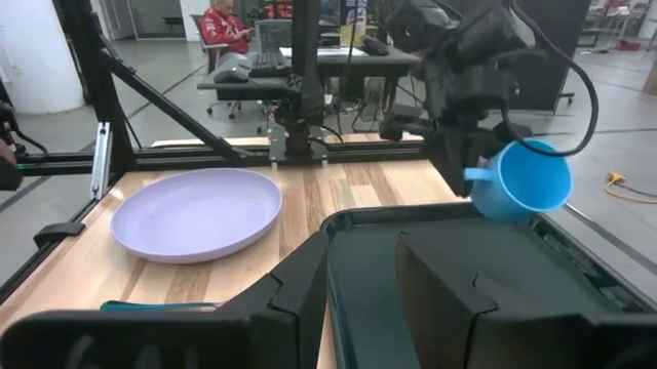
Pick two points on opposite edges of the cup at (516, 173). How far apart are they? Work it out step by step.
Actual size ≈ 8.4 cm
Edge pixels: (508, 144), (529, 214)
Apparent size = √((529 − 508)² + (214 − 144)²) = 73 px
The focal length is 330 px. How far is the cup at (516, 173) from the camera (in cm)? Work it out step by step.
Depth = focal length × actual size ÷ apparent size = 330 × 8.4 ÷ 73 = 38.0 cm
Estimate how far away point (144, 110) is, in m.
3.51
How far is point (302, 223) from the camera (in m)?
0.53
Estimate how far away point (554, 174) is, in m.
0.38
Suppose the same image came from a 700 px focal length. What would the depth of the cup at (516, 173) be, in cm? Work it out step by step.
Depth = focal length × actual size ÷ apparent size = 700 × 8.4 ÷ 73 = 80.5 cm
